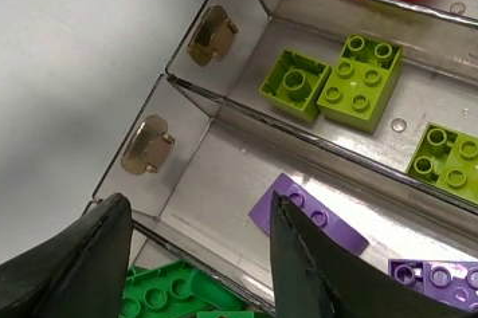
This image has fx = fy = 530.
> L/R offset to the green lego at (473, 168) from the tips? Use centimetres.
right by 12.9
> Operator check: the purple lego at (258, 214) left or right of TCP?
right
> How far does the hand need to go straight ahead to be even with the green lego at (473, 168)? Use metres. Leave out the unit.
0.074
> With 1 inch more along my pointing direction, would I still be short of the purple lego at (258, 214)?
Yes.
